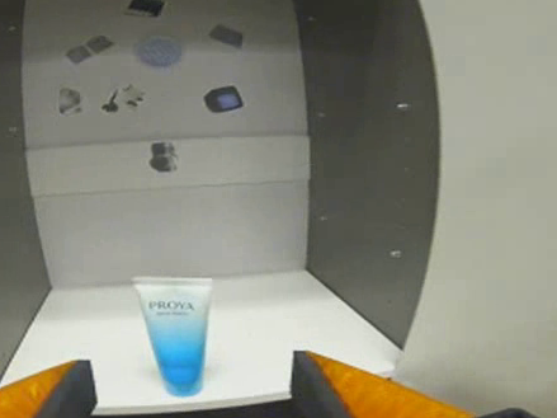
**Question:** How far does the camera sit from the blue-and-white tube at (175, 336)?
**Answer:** about 11.0 inches

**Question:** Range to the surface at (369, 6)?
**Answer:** about 14.0 inches

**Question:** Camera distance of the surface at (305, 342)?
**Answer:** about 15.7 inches

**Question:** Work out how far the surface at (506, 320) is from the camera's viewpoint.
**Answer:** about 9.2 inches

